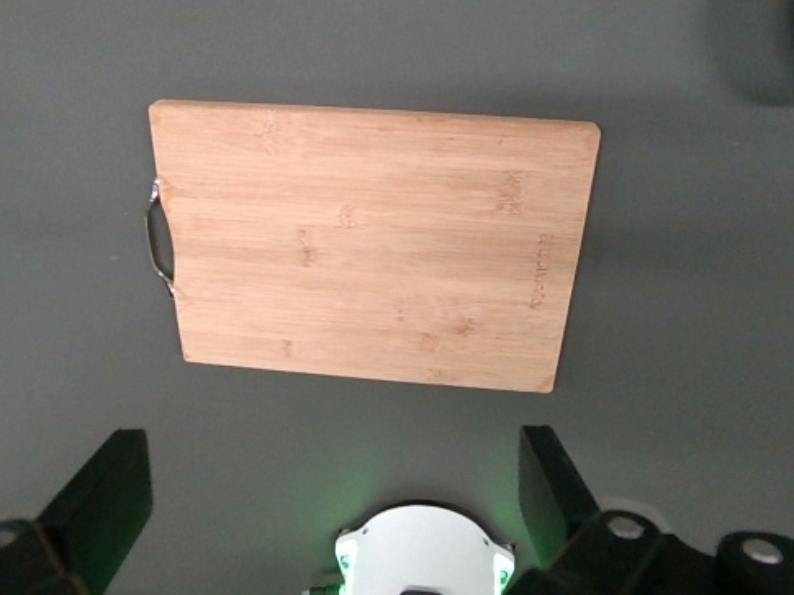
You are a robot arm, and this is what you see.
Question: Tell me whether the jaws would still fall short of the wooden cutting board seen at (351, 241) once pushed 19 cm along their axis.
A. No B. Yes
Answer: B

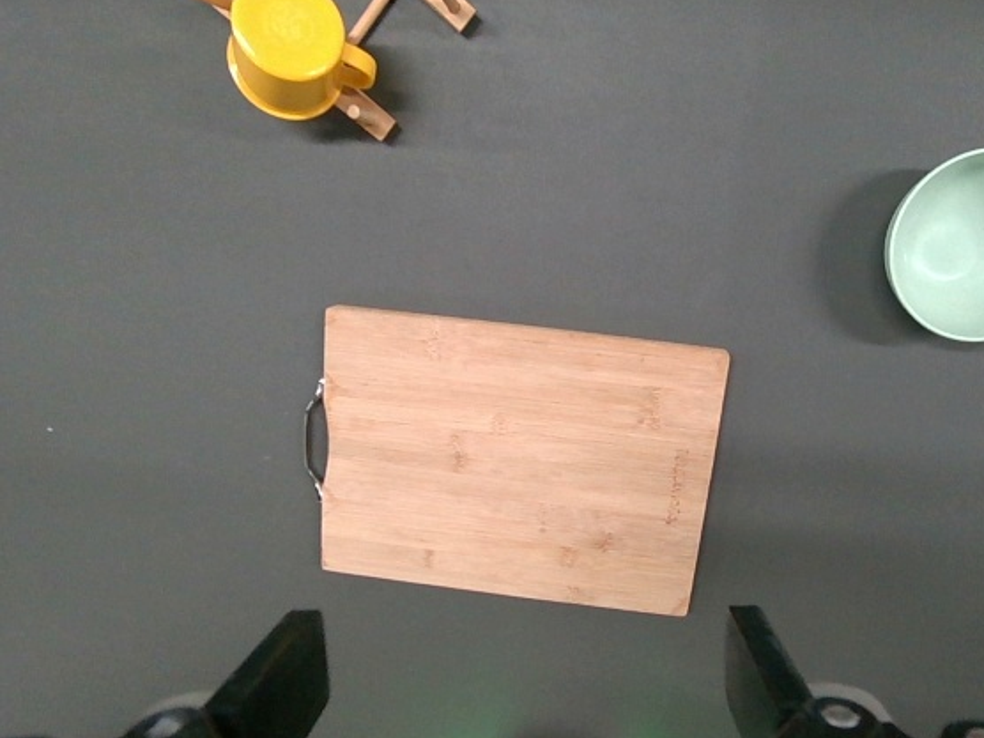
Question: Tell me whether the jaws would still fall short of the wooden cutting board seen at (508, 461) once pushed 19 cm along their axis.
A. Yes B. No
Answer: A

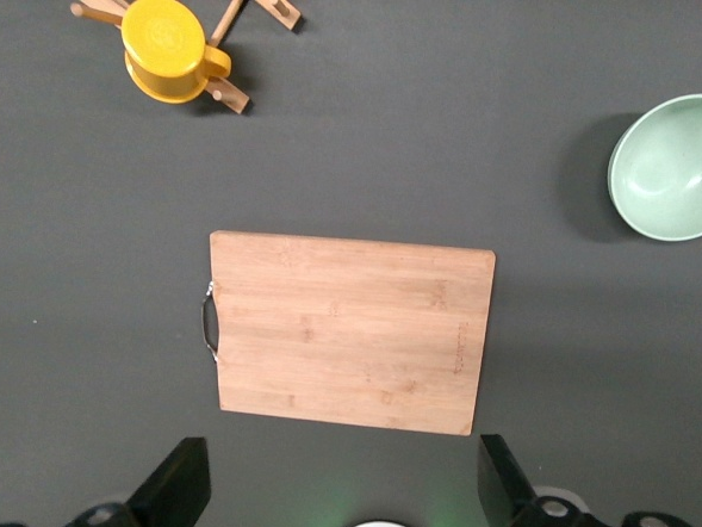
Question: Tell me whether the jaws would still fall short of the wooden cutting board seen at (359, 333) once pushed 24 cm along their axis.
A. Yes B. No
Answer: A

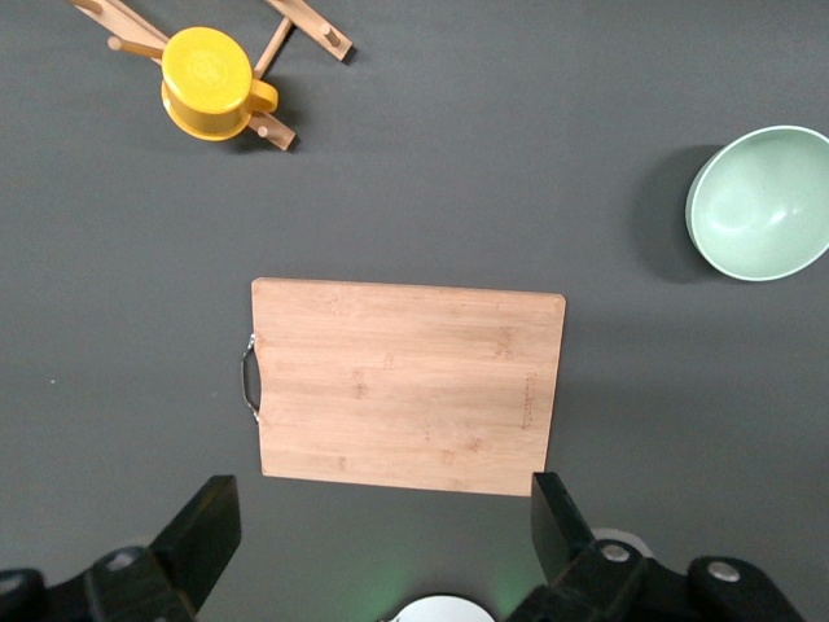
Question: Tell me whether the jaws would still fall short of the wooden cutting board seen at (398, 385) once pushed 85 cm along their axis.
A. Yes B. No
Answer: B

